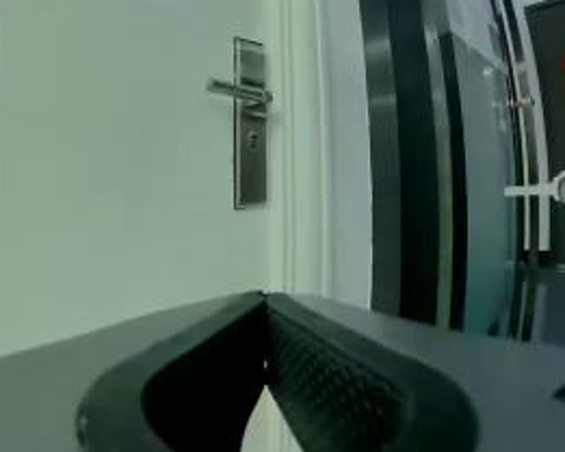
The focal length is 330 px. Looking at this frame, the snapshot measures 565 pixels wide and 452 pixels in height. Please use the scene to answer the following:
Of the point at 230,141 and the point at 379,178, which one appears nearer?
the point at 230,141

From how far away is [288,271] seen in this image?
0.677 m

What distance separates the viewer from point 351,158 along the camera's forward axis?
0.773 metres

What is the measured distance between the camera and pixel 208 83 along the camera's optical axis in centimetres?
47.5

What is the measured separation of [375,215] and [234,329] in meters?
0.785

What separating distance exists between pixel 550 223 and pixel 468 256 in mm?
3155

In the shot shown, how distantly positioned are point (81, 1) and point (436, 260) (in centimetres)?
91.1

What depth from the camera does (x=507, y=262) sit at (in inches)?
49.07

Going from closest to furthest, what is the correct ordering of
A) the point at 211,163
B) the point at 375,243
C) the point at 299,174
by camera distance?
1. the point at 211,163
2. the point at 299,174
3. the point at 375,243

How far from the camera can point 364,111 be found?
80.1 centimetres

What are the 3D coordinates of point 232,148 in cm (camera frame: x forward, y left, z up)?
(59.2, 9.3, 14.3)

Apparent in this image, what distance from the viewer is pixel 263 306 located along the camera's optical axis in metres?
0.112

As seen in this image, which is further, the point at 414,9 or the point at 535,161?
the point at 535,161

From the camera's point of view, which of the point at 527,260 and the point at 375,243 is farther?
the point at 527,260

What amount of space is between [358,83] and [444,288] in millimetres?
556

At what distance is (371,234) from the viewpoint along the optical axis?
2.779ft

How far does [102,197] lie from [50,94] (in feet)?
0.568

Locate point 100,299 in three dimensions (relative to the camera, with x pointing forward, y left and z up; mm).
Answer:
(470, 270, -123)

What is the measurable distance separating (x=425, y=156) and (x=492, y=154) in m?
0.479

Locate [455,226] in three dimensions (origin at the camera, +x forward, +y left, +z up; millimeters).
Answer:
(755, -413, -16)

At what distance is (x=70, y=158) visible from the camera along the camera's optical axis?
1.359 feet

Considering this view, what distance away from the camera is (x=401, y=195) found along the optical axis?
0.784m

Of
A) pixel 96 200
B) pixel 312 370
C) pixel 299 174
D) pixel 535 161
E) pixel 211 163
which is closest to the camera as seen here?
pixel 312 370
